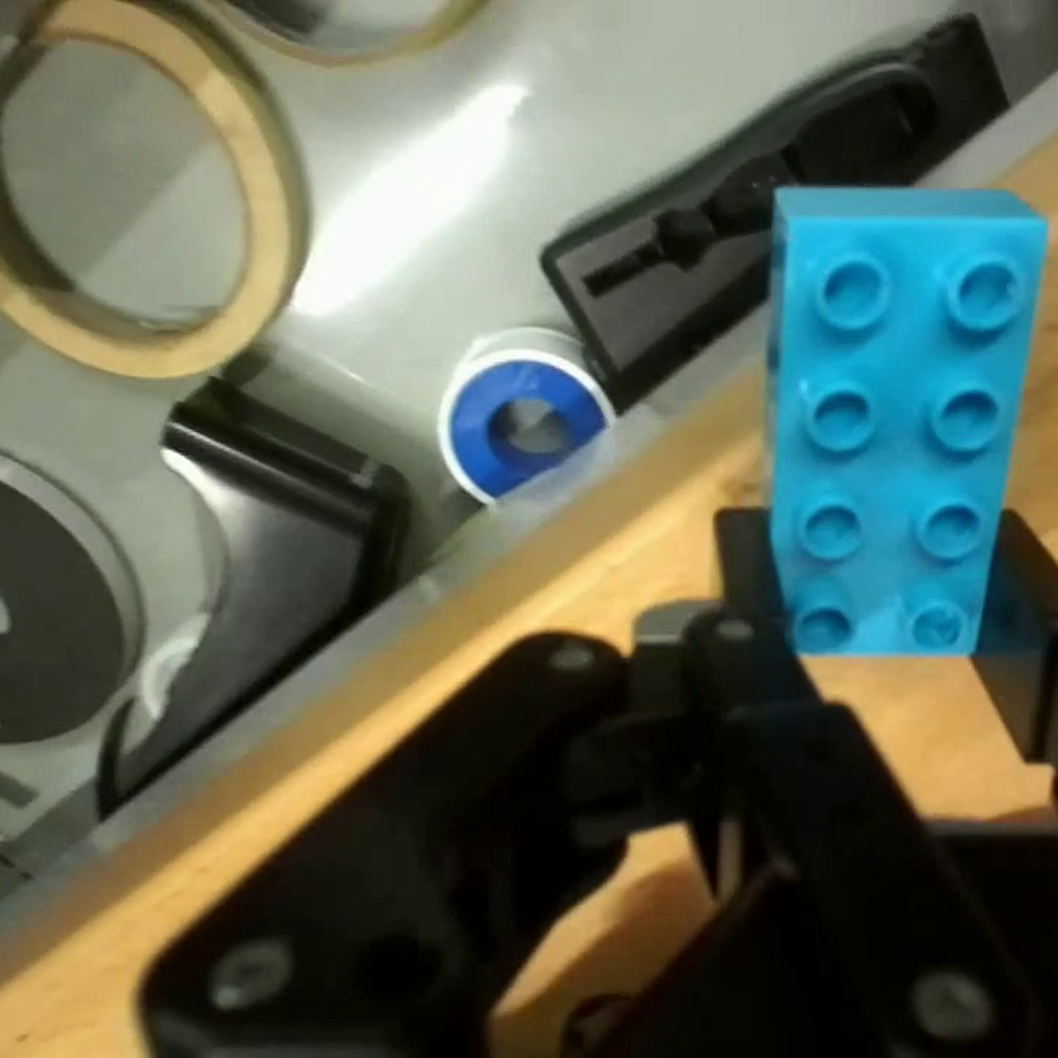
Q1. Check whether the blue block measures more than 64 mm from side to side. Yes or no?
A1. no

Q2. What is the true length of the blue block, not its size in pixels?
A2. I'd put the blue block at 66 mm.

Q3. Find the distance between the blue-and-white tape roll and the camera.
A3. Somewhere near 313 mm.

